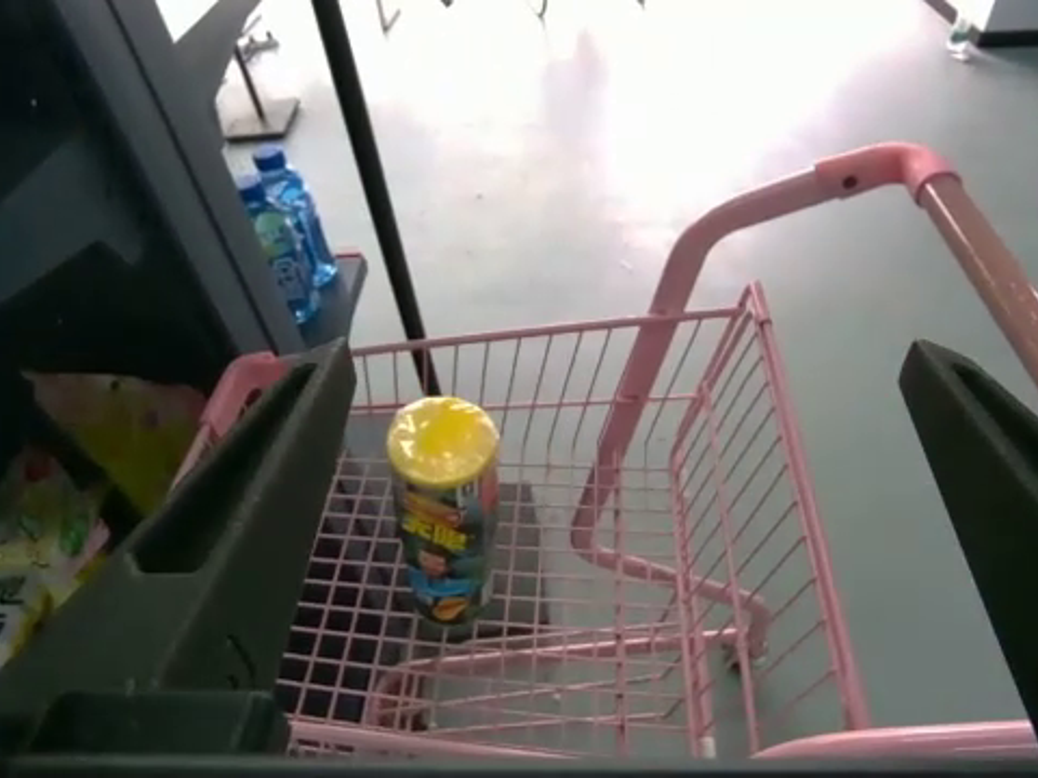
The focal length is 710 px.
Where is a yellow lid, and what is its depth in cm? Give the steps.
Pixel: (440, 439)
Edges: (388, 443), (498, 443)
Size in pixels = 498 − 388 = 110 px
Physical size ≈ 6.8 cm
Distance from the camera = focal length × physical size ÷ size in pixels = 710 × 6.8 ÷ 110 = 43.9 cm
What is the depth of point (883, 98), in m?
2.392
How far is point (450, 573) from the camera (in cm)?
51.2
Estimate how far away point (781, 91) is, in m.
2.447
